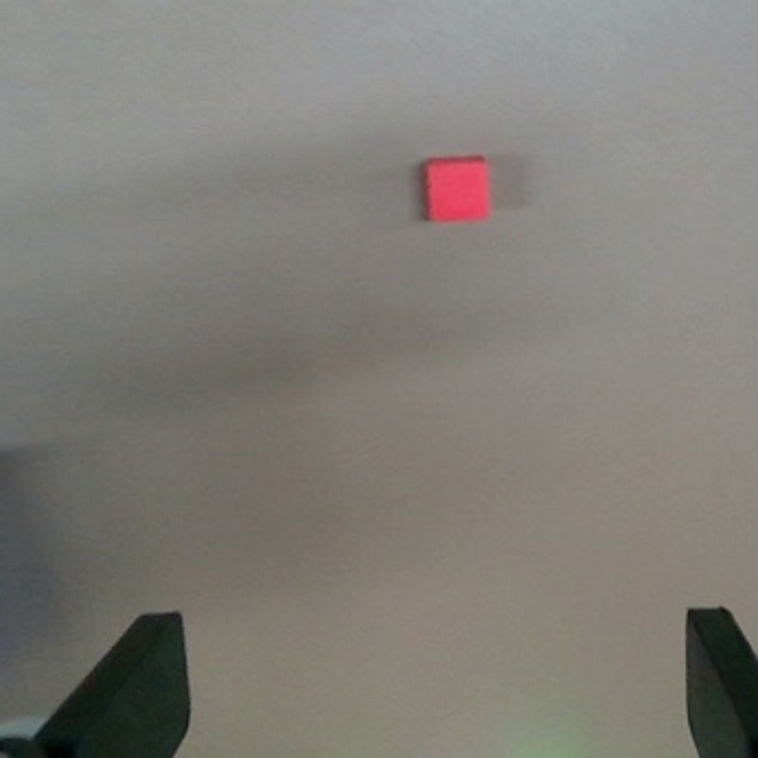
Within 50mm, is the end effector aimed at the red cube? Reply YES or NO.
NO
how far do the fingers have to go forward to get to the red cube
373mm
